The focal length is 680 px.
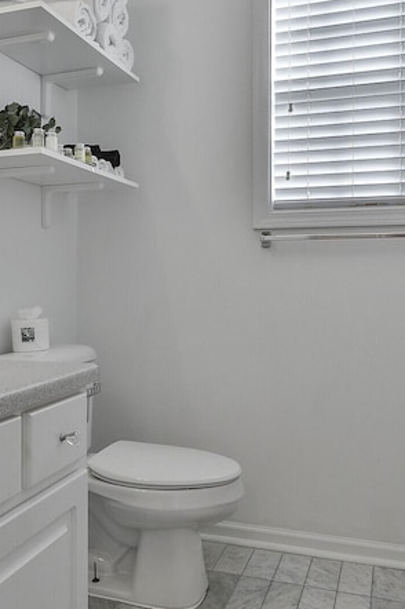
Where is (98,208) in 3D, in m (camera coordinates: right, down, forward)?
(-0.42, -0.39, 2.69)

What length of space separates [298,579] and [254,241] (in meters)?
1.18

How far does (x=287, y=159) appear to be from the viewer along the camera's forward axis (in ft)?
8.20

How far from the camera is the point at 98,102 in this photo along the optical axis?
267 centimetres

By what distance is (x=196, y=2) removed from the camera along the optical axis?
8.42 ft

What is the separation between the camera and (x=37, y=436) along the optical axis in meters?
1.30

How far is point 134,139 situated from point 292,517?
5.12 ft

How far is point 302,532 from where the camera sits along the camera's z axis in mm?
2539

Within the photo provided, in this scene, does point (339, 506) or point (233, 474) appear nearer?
point (233, 474)

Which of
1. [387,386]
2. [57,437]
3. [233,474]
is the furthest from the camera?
[387,386]

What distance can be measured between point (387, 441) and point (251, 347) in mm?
576

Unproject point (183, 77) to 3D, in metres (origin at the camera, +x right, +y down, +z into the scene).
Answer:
(-0.08, -0.87, 2.59)

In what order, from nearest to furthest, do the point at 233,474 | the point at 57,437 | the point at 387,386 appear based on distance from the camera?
1. the point at 57,437
2. the point at 233,474
3. the point at 387,386

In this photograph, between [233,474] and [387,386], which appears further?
[387,386]

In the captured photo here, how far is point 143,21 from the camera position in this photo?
262 centimetres

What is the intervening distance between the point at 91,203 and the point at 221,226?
1.79 ft

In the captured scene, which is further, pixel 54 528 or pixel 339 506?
pixel 339 506

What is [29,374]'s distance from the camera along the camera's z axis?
4.48ft

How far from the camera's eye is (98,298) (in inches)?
107

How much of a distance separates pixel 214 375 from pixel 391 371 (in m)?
0.64

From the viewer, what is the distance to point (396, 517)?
8.07ft

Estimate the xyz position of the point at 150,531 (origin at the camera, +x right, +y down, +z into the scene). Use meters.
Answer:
(-0.16, 0.70, 2.09)

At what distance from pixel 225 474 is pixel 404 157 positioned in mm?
1240
